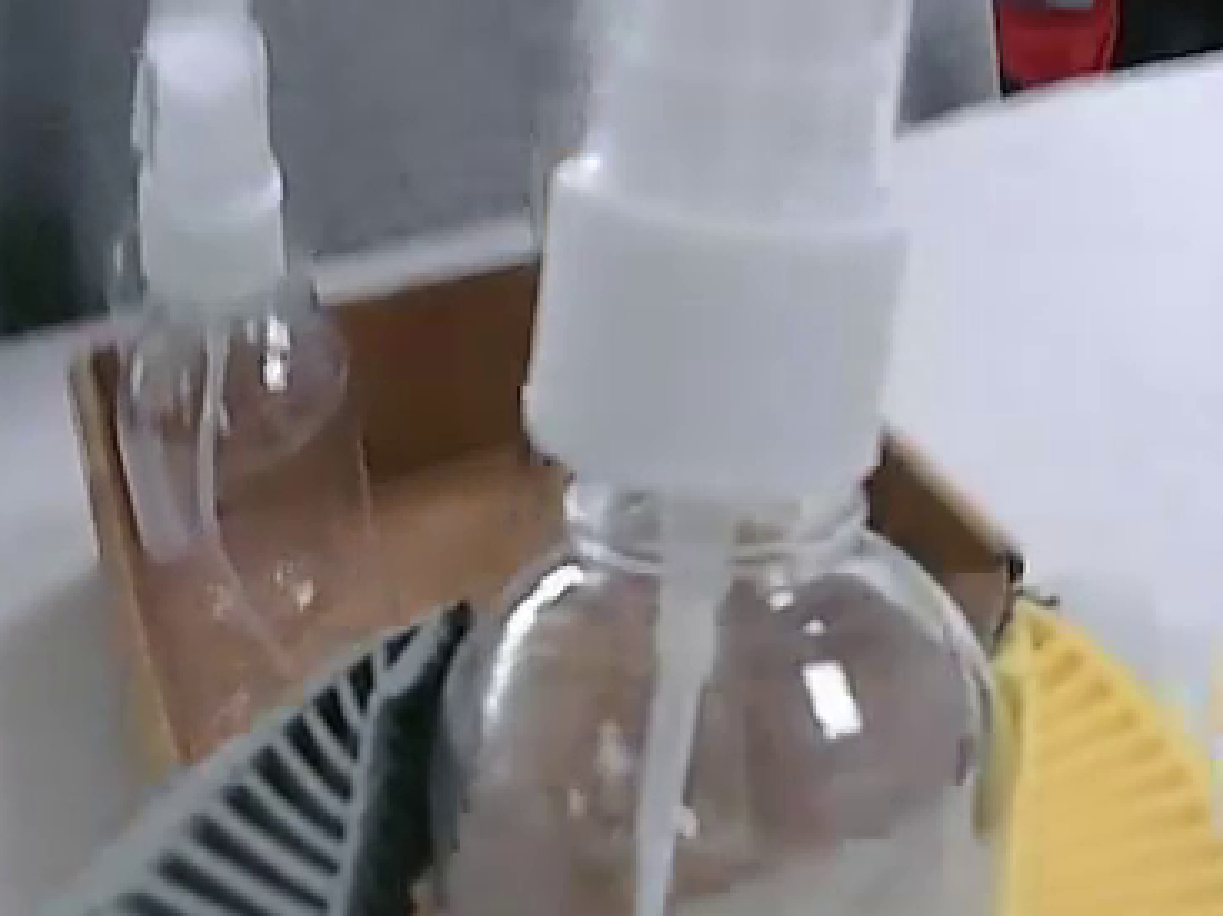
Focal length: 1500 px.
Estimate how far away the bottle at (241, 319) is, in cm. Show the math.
True size ≈ 3.6 cm
Endpoints: (125, 341), (319, 306)
Size in the image = √((319 − 125)² + (341 − 306)²) = 197 px
Depth = focal length × true size / size in the image = 1500 × 3.6 / 197 = 27.4 cm
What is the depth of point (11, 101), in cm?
44.1
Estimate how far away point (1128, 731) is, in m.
0.106
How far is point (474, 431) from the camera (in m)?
0.401
